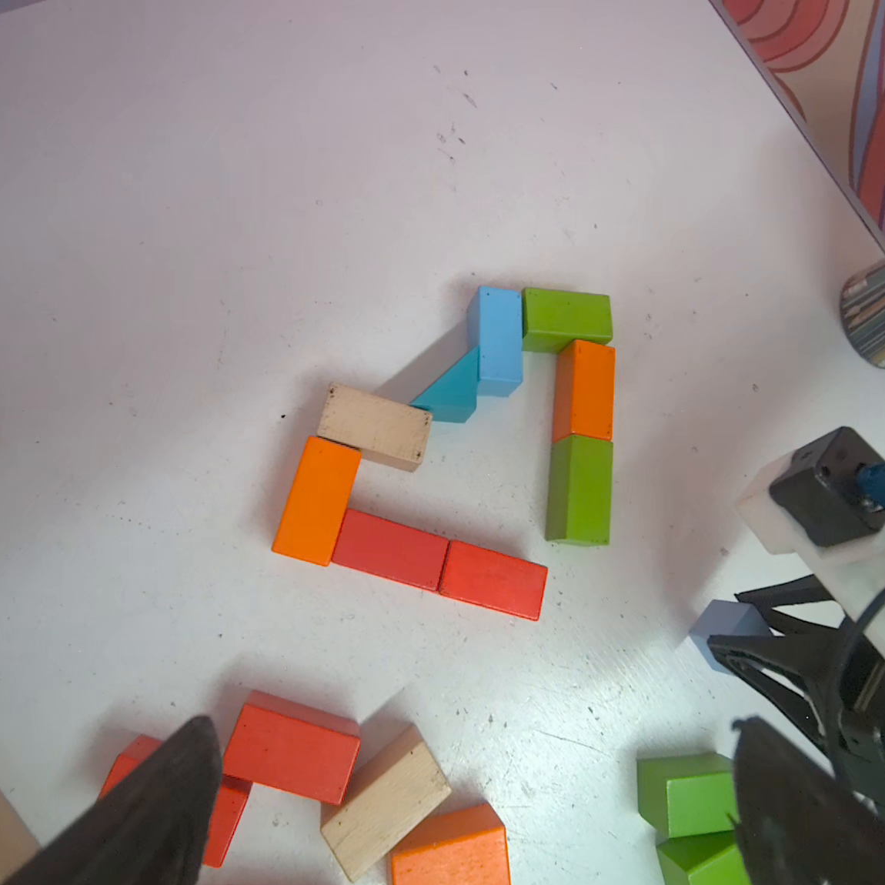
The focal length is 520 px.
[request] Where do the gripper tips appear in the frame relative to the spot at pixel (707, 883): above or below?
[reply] above
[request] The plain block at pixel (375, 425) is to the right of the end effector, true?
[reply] no
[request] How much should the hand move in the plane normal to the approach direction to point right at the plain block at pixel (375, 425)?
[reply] left by 0.051 m; down by 0.028 m
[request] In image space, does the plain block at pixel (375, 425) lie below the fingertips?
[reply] no
